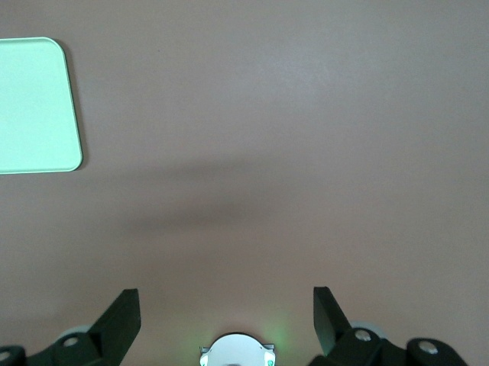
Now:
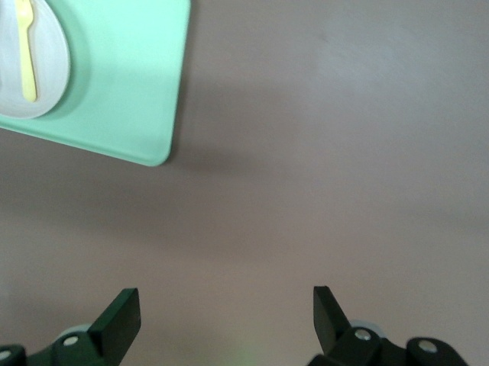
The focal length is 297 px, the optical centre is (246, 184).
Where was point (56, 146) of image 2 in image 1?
[2, 178]
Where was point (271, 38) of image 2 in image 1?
[124, 58]
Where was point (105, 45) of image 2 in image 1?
[18, 94]
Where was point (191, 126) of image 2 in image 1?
[92, 133]
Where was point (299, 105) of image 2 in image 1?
[157, 96]
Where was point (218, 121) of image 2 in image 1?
[109, 124]
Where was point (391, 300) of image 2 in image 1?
[280, 220]
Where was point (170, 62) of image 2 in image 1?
[64, 93]
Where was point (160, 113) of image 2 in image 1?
[68, 131]
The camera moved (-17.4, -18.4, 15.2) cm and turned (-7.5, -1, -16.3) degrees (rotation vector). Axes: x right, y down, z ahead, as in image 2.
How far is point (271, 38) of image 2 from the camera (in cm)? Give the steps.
Same point in image 1: (124, 58)
Lens distortion: small
Corrected for the turn = (124, 58) rotated by (7.5, 1, 16.3) degrees = (170, -21)
Shift in x = 170 - 271 = -101 px
Pixels from centre = 170 - 246 = -76 px
Depth = (focal length * move right - pixels from centre * move ahead) / shift = (297 * (-17.4) - (-76) * 15.2) / (-101) = (-5167.8 - (-1155.2)) / (-101) = -4012.6 / (-101) = 39.7 cm
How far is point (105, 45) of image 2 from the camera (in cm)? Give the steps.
Same point in image 1: (18, 94)
Lens distortion: small
Corrected for the turn = (18, 94) rotated by (7.5, 1, 16.3) degrees = (53, -13)
Shift in y = -13 - 45 = -58 px
Pixels from centre = -13 - 184 = -197 px
Depth = (focal length * move down - pixels from centre * move ahead) / shift = (297 * (-18.4) - (-197) * 15.2) / (-58) = (-5464.8 - (-2994.4)) / (-58) = -2470.4 / (-58) = 42.6 cm
